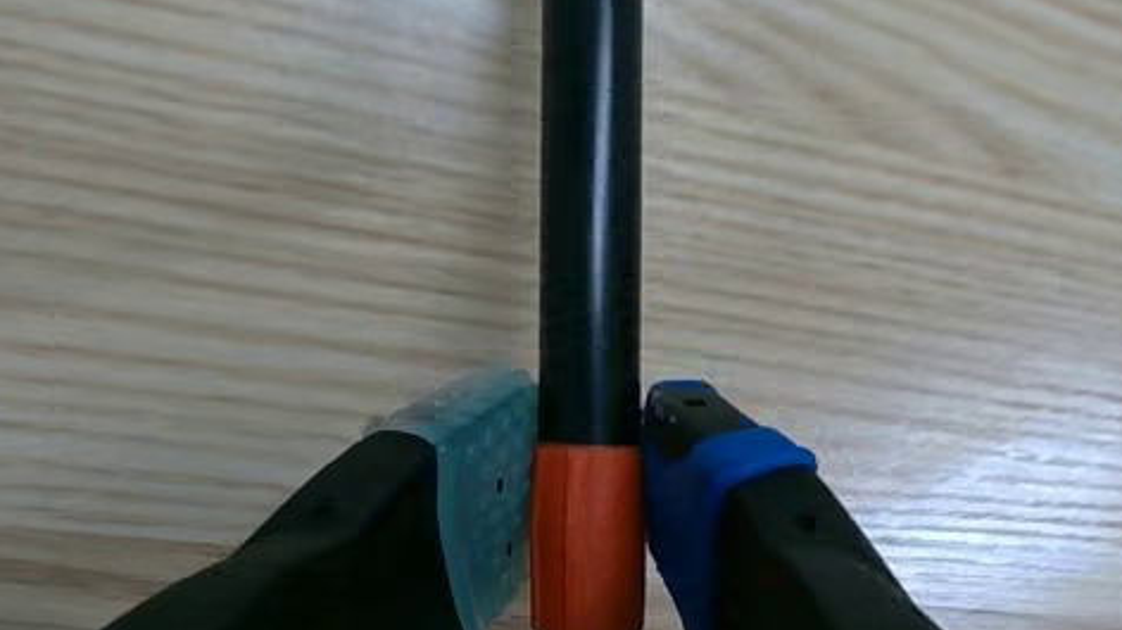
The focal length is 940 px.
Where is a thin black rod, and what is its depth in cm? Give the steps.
Location: (590, 174)
Endpoints: (538, 387), (640, 387)
Span in the image = 640 − 538 = 102 px
True span ≈ 1.2 cm
Depth = focal length × true span ÷ span in the image = 940 × 1.2 ÷ 102 = 11.1 cm
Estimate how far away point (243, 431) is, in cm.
13.2
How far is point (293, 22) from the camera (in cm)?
12.5
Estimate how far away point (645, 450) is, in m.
0.108
